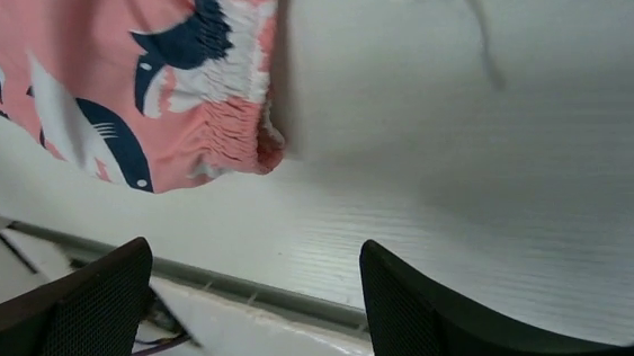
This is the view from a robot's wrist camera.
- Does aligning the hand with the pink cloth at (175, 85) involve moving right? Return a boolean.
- False
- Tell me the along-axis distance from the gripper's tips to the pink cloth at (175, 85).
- 6.4 cm ahead.
